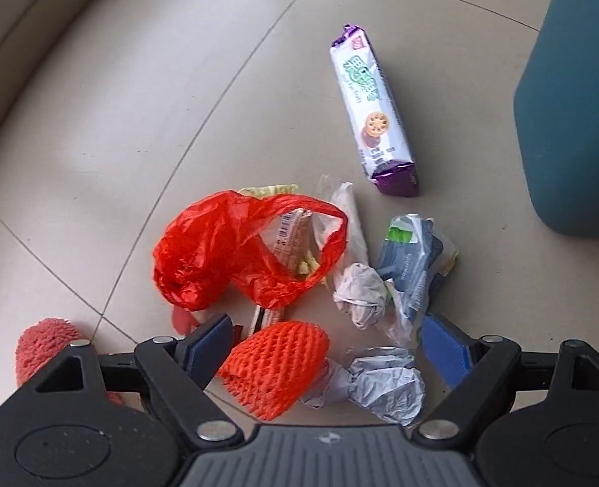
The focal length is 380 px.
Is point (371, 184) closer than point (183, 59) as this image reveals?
Yes

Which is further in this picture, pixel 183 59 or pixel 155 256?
pixel 183 59

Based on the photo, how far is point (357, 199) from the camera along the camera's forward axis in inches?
12.98

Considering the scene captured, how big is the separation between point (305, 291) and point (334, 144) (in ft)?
0.468

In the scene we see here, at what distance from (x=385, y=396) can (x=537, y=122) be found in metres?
0.261

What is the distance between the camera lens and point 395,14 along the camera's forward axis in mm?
380

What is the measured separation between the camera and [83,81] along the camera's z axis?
1.413 ft

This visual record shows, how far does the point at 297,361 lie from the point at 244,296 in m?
0.092

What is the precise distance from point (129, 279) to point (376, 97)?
291 millimetres

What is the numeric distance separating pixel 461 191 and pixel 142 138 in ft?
1.111

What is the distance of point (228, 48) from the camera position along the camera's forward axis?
1.310 feet

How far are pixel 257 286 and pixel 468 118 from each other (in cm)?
25.8

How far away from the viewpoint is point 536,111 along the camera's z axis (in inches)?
10.44

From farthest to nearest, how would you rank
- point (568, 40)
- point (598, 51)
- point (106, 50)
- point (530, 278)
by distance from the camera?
point (106, 50), point (530, 278), point (568, 40), point (598, 51)

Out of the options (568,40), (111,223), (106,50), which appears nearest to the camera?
(568,40)

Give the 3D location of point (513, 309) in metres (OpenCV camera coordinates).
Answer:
(0.184, 0.060, 0.284)

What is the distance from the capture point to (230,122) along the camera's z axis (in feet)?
1.217

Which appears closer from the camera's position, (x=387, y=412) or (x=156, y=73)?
(x=387, y=412)

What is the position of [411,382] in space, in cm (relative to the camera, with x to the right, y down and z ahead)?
(7.6, 9.7, 24.1)

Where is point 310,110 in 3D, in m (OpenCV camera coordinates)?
(0.010, -0.132, 0.360)

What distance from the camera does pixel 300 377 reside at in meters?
0.243

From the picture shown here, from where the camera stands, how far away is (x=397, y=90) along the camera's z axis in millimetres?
351

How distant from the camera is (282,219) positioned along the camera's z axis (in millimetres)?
285
